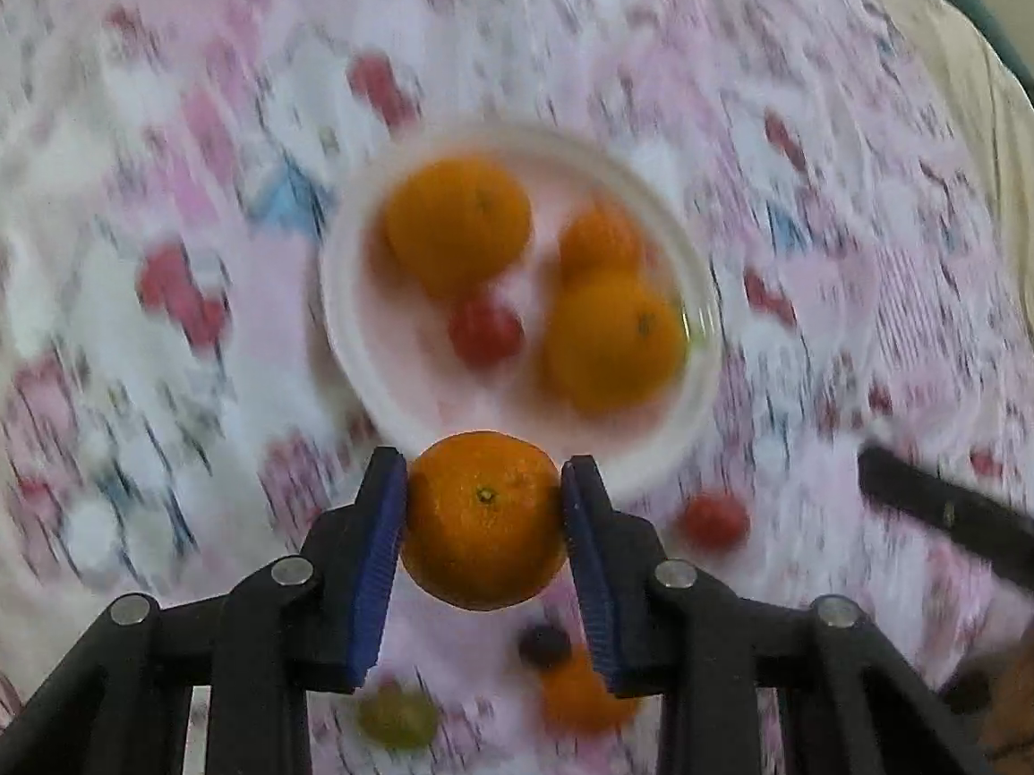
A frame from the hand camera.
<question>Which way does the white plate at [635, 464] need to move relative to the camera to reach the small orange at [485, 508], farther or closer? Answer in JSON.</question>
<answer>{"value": "closer"}</answer>
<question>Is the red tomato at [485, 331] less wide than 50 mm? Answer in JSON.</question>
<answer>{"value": true}</answer>
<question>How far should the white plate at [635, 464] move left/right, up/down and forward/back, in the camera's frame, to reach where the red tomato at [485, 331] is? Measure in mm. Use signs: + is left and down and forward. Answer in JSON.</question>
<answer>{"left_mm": 67, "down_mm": -60, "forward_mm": -1}</answer>
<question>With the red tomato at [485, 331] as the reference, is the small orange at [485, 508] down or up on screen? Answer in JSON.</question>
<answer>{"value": "down"}</answer>
